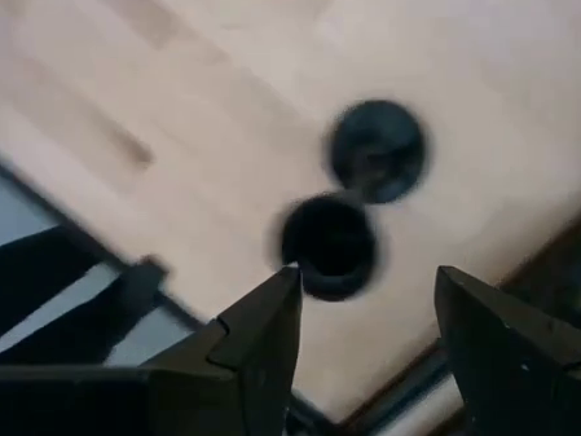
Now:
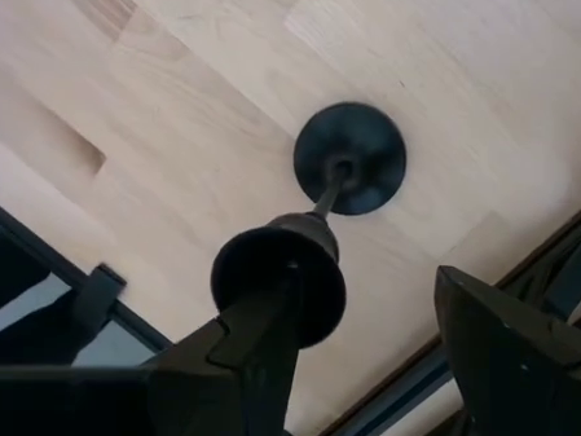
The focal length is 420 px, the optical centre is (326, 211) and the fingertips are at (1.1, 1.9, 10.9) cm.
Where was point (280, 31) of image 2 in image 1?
[311, 35]
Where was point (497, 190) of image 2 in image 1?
[513, 181]
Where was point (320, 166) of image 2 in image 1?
[350, 158]
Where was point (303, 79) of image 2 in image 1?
[333, 79]
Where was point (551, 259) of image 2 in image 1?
[570, 244]
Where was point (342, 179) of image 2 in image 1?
[371, 170]
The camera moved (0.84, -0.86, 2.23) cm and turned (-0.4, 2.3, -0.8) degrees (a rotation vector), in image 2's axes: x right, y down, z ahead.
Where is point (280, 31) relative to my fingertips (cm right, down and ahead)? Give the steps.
Same point in image 1: (311, 35)
Lens distortion: small
Corrected for the turn = (311, 35) rotated by (0.4, -2.3, 0.8) degrees = (297, 31)
Shift in x = 297 − 280 = 17 px
Pixels from centre = 297 − 326 = -29 px
Depth = (focal length × move right − pixels from centre × move ahead) / shift = (420 × 0.84 − (-29) × 2.23) / 17 = (352.8 − (-64.67)) / 17 = 417.47 / 17 = 24.6 cm
Right of the camera = (x − centre x) × depth / focal length = (280 − 326) × 24.6 / 420 = -2.7 cm
Down from the camera = (y − centre y) × depth / focal length = (31 − 211) × 24.6 / 420 = -10.5 cm
From the fingertips = (right, down, depth) − fingertips = (-2.7, -10.5, 24.6) − (1.1, 1.9, 10.9) = (-3.8, -12.4, 13.7) cm
Between the fingers? no
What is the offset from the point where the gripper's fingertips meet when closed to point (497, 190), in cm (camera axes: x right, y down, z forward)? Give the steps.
Same point in image 1: (513, 181)
Lens distortion: small
Corrected for the turn = (513, 181) rotated by (0.4, -2.3, 0.8) degrees = (494, 181)
Shift in y = 181 − 190 = -9 px, too small to triangulate
Depth ≈ 25.4 cm
Right of the camera = (x − centre x) × depth / focal length = (497 − 326) × 25.4 / 420 = 10.3 cm
Down from the camera = (y − centre y) × depth / focal length = (190 − 211) × 25.4 / 420 = -1.3 cm
From the fingertips = (right, down, depth) − fingertips = (10.3, -1.3, 25.4) − (1.1, 1.9, 10.9) = (9.2, -3.2, 14.5) cm
Between the fingers? no
